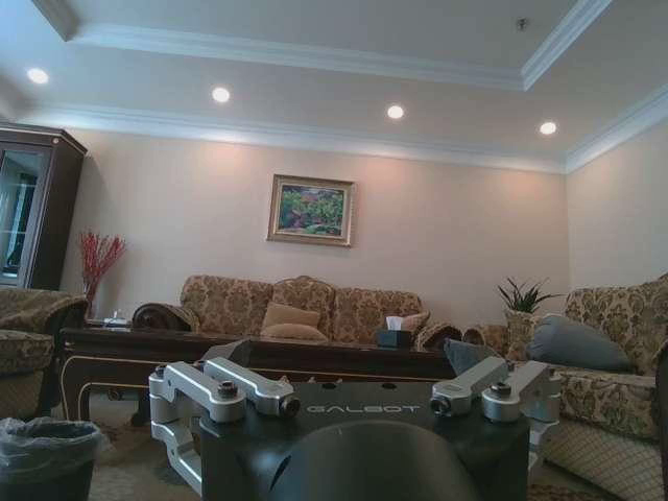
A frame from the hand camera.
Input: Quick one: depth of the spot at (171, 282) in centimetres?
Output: 364
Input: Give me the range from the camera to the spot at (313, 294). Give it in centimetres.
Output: 345
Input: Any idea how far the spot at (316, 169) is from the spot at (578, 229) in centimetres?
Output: 259
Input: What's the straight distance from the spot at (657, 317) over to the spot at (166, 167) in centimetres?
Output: 384
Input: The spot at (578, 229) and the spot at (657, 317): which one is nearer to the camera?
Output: spot at (657, 317)
